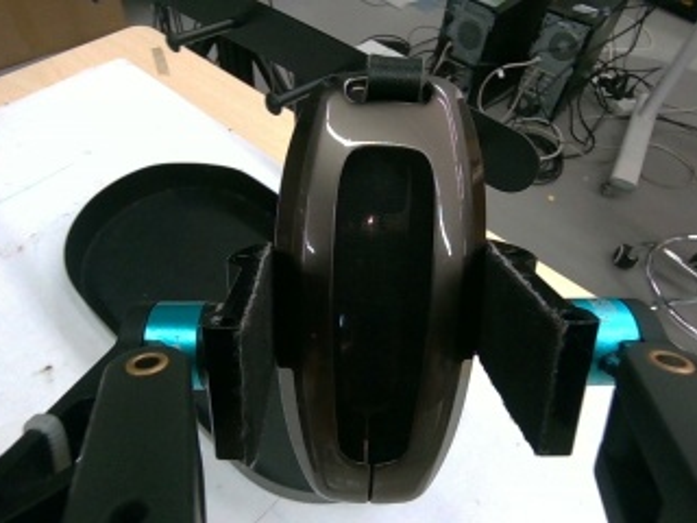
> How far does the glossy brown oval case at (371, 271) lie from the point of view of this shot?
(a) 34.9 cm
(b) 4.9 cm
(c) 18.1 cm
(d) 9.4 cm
(d) 9.4 cm
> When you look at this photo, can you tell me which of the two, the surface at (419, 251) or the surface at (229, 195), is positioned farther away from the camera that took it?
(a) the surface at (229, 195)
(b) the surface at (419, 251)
(a) the surface at (229, 195)
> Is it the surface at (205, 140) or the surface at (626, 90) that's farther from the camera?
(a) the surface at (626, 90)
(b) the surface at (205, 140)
(a) the surface at (626, 90)
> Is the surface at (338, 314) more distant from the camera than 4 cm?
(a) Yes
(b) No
(a) Yes
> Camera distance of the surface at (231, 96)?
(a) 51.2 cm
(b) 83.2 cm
(a) 51.2 cm
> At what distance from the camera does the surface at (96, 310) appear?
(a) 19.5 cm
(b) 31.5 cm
(b) 31.5 cm
